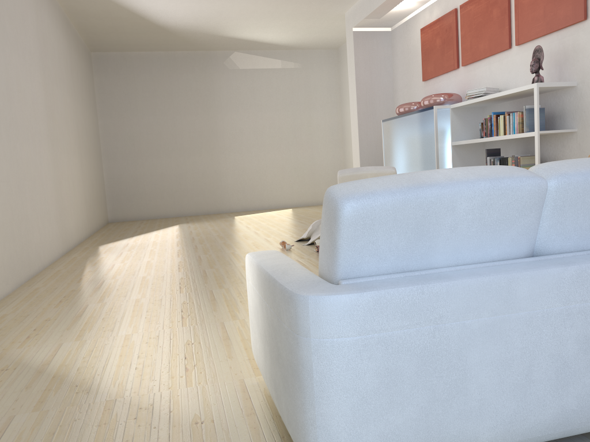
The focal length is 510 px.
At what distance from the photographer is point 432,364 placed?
52.4 inches

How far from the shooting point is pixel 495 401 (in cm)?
139

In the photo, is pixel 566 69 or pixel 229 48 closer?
pixel 566 69

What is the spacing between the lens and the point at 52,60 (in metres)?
6.82

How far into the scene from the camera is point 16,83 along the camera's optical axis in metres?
5.05

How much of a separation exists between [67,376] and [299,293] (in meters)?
1.60

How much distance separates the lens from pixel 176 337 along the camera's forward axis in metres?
2.83

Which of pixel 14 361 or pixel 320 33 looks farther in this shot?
pixel 320 33

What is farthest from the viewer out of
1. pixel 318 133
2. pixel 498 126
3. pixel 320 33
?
pixel 318 133

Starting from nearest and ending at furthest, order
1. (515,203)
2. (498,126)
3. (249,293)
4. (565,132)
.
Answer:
(515,203) → (249,293) → (565,132) → (498,126)

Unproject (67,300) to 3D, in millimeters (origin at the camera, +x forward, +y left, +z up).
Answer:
(3928, 1752, -609)

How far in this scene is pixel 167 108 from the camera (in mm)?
11081

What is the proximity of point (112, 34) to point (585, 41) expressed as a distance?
7.84m

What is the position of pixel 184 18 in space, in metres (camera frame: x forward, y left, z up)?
(8.79, 1.90, 3.48)

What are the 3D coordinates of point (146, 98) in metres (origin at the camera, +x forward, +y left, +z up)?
(10.96, 3.20, 2.63)

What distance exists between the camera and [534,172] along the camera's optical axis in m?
1.53

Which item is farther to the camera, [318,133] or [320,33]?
[318,133]

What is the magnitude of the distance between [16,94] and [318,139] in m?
7.69

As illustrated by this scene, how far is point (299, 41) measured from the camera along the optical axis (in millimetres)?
10908

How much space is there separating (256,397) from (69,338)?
149 centimetres

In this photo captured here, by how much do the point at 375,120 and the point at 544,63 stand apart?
3.80 metres

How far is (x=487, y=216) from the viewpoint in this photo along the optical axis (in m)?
1.44

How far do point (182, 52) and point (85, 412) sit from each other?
33.5 ft
